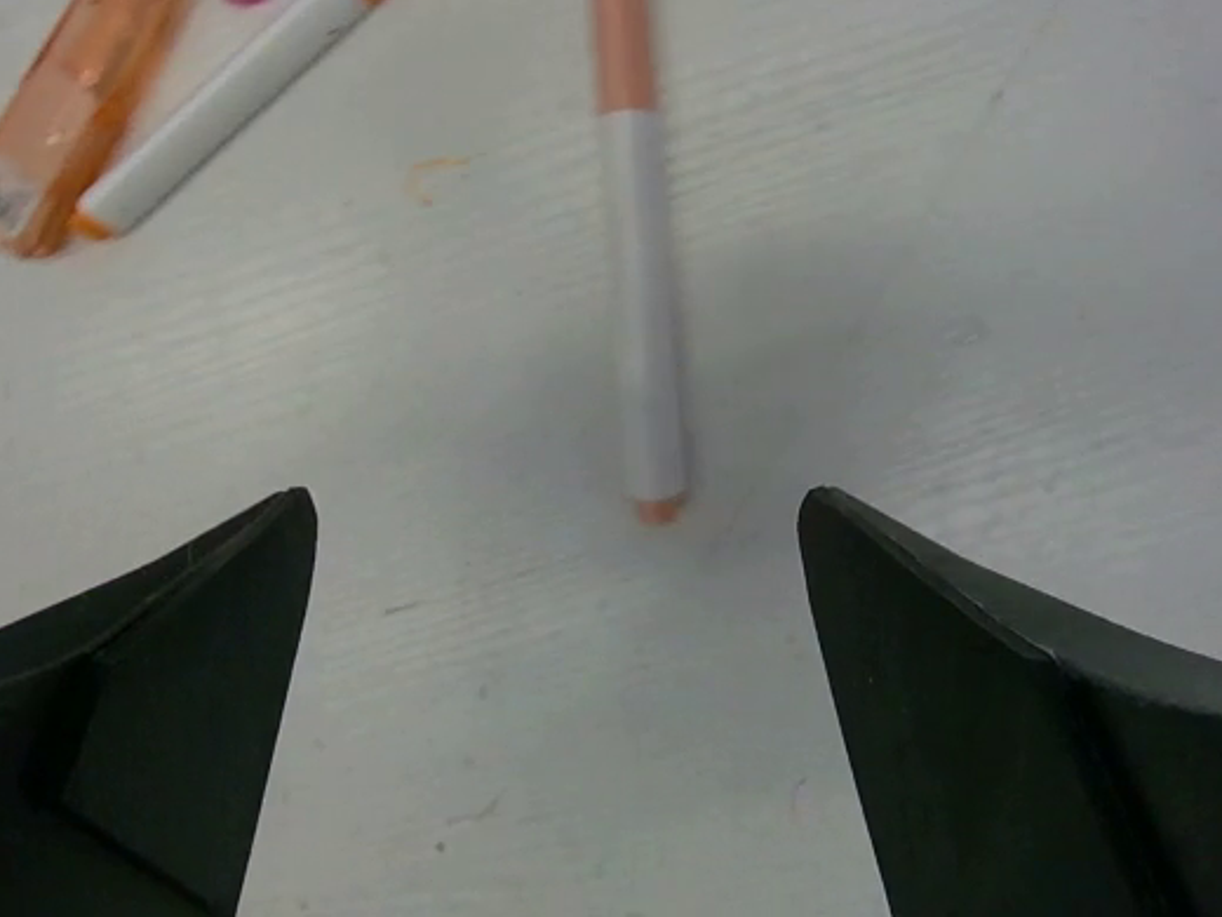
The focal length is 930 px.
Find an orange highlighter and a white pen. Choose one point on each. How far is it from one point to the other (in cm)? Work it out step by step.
Orange highlighter: at (52, 142), depth ≈ 22.2 cm
White pen: at (635, 189), depth ≈ 20.8 cm
Offset in the image plane ≈ 14.1 cm
Depth offset = 22.2 - 20.8 = 1.4 cm
Total distance = sqrt(offset in the image plane^2 + depth offset^2) = sqrt(14.1^2 + 1.4^2) = 14.2 cm
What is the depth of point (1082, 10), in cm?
18.9
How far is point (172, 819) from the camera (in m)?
0.094
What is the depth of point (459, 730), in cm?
23.6
